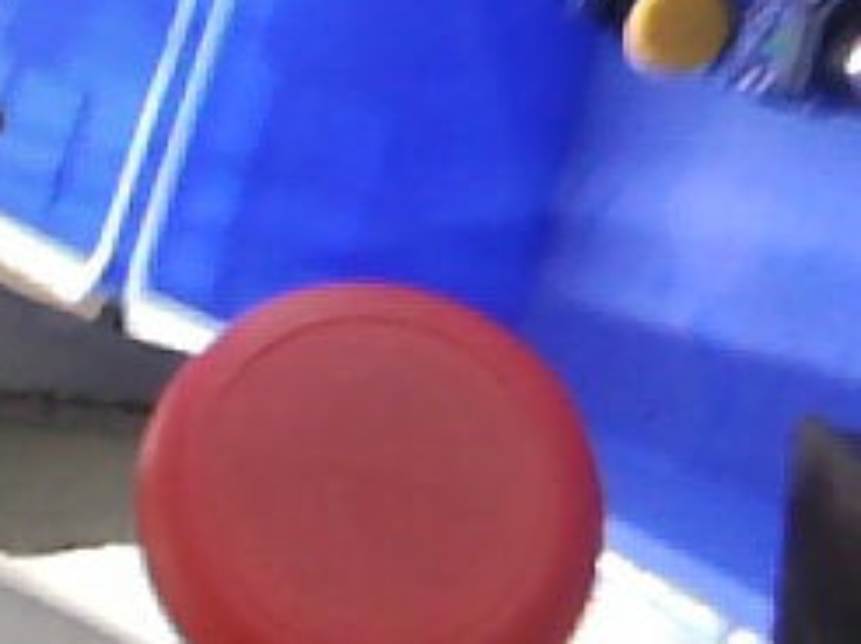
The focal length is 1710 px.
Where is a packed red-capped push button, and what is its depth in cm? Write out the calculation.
Location: (369, 481)
Edge pixels: (180, 625), (568, 400)
Apparent size = sqrt((568 - 180)^2 + (625 - 400)^2) = 449 px
True size: about 3.4 cm
Distance from the camera = focal length * true size / apparent size = 1710 * 3.4 / 449 = 12.9 cm
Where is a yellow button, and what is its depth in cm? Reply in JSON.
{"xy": [680, 22], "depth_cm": 61.3}
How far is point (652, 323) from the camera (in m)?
0.60
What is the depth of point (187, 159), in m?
0.64
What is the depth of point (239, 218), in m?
0.65
